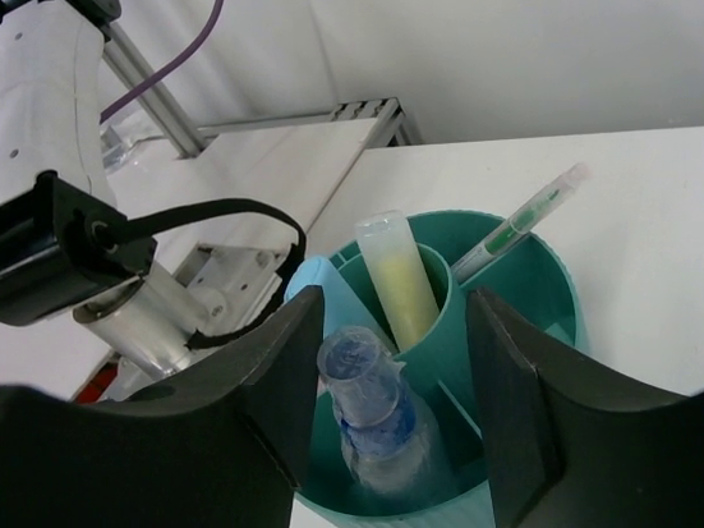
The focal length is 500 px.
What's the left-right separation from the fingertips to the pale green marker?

Right 5 cm.

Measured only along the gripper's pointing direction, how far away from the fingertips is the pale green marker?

5 cm.

